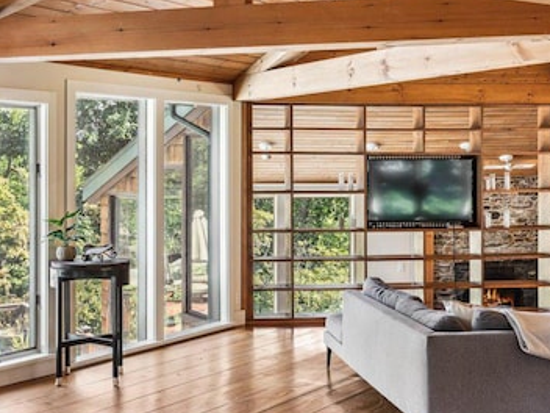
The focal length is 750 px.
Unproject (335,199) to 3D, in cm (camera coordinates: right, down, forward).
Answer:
(61, -8, 783)

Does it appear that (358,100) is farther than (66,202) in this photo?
Yes

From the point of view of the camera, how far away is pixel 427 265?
7.69 meters

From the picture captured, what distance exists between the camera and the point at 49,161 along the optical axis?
5.44 m

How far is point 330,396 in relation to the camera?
16.9ft

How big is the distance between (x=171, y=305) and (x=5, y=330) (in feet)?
5.90

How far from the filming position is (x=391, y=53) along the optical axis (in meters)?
5.70

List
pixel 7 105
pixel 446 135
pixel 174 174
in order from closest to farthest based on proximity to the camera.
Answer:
pixel 7 105 → pixel 174 174 → pixel 446 135

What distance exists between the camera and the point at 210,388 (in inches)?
208

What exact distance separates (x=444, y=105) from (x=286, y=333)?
2722mm

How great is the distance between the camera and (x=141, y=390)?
5.18 meters

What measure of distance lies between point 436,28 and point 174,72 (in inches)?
129

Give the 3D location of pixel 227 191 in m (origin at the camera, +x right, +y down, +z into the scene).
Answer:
(-0.46, -0.14, 7.25)

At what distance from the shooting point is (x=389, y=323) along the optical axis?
4.53m

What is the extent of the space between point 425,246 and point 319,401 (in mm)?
3057

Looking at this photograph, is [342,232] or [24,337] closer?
[24,337]

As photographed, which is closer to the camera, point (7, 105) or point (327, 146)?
point (7, 105)

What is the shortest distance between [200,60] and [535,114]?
3674mm

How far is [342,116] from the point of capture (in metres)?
7.81

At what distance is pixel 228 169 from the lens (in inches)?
285

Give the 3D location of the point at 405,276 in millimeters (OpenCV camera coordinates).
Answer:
(1381, 737, 8263)

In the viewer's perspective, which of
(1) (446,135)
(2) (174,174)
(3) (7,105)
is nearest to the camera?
(3) (7,105)

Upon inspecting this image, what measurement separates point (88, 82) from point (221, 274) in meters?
2.47
